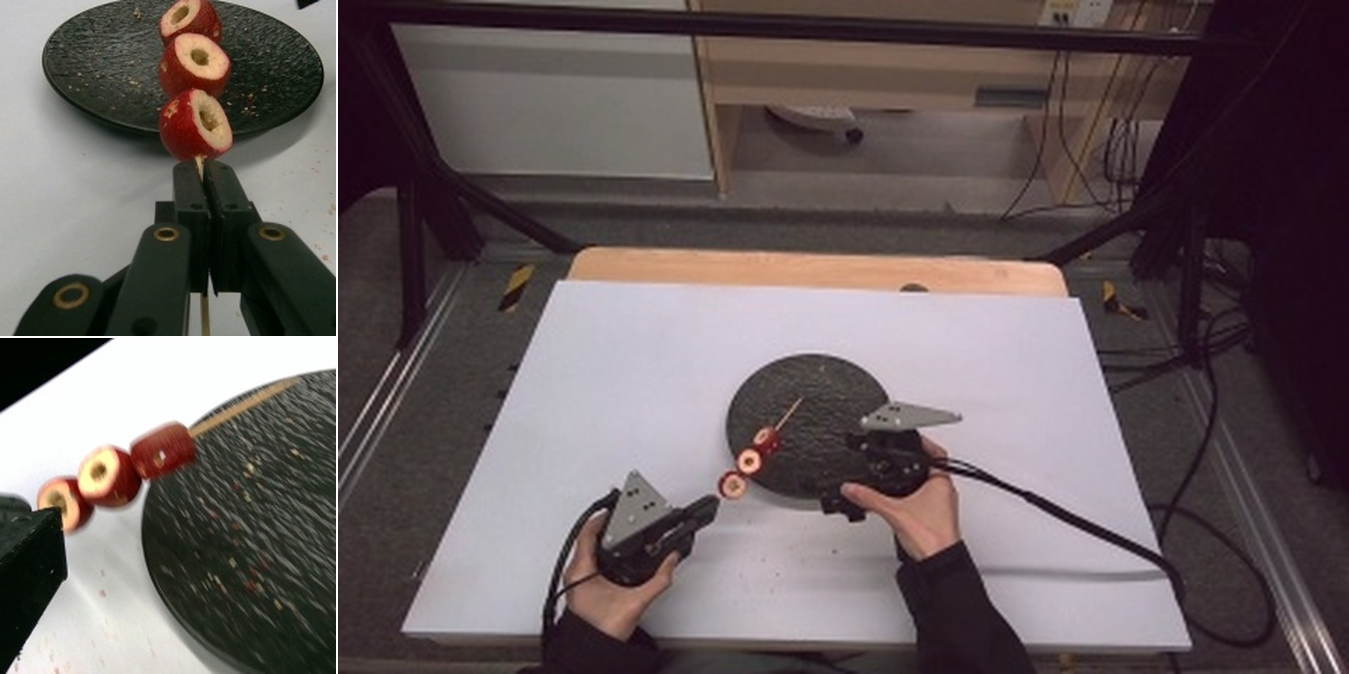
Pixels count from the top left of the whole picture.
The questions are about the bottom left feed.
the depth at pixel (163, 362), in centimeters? about 38 centimeters
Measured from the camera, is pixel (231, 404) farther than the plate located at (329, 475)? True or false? true
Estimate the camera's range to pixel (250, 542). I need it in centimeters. about 18 centimeters
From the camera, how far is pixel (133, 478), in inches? about 6 inches
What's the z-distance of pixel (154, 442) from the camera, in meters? about 0.15 meters
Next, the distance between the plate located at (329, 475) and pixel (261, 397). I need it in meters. about 0.08 meters
